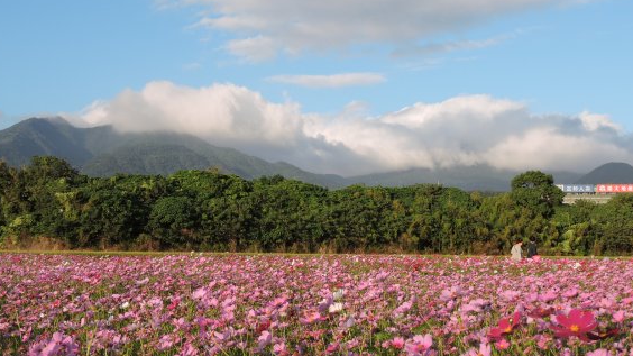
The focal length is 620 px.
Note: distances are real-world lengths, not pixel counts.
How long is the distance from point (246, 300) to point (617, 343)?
415 centimetres

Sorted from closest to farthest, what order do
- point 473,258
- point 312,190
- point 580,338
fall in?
point 580,338 < point 473,258 < point 312,190

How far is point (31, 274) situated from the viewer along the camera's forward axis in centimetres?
1115

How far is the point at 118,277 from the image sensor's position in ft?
32.5

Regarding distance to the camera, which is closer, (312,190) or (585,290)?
(585,290)

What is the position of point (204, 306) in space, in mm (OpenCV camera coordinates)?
(-986, 1130, 5455)

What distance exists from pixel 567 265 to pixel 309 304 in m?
7.29

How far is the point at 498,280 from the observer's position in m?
8.47

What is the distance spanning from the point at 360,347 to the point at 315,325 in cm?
90

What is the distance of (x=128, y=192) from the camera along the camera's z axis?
72.4 ft

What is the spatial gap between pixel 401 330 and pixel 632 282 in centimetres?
448

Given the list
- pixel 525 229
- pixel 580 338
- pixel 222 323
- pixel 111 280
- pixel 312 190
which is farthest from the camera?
pixel 312 190

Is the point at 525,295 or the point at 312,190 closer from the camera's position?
the point at 525,295

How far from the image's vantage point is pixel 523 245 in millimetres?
20120

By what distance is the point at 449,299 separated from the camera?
4736 mm

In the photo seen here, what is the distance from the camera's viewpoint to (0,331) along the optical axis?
19.7 ft

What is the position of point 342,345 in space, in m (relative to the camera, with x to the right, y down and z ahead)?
(0.16, 1.03, 3.82)

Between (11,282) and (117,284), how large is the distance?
2.04 meters

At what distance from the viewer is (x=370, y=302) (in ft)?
18.9

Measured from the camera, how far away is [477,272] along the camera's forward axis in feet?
35.1

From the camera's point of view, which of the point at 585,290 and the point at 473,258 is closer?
the point at 585,290

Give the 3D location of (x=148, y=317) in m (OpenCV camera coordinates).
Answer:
(-1.48, 1.23, 5.46)

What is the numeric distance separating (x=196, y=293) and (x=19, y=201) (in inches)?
831
